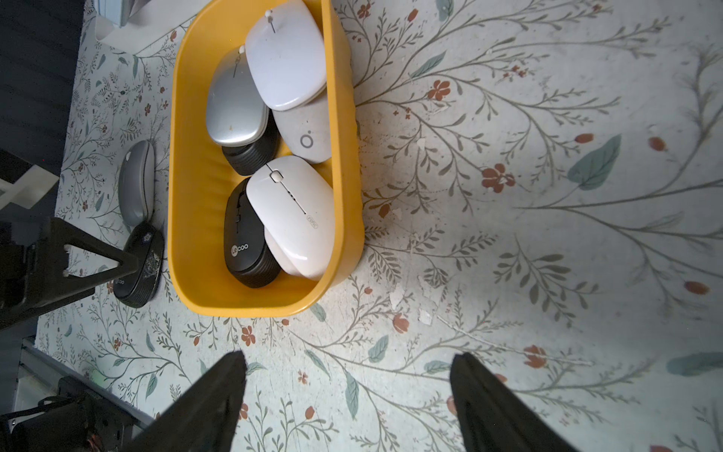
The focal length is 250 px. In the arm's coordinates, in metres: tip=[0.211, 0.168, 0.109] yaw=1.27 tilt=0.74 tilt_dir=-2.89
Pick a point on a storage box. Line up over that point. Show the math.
Storage box: pixel (196, 219)
Going straight down, the gripper lands at: (413, 316)
Error right in the image ≈ -0.173 m
Error up in the image ≈ 0.070 m
Image right, in the arm's axes = (cos(yaw), sin(yaw)) = (cos(1.27), sin(1.27)) = (0.296, 0.955)
Image up, in the arm's axes = (-sin(yaw), cos(yaw)) = (-0.955, 0.296)
Move = error right * image right + error up * image up = -0.173 * (0.296, 0.955) + 0.070 * (-0.955, 0.296) = (-0.118, -0.144) m
Target = tip + move = (0.211, 0.168) + (-0.118, -0.144) = (0.093, 0.024) m
Length of the move = sqrt((-0.118)^2 + (-0.144)^2) = 0.186 m
Lined up already (within 0.02 m)? 0.186 >= 0.02, so no
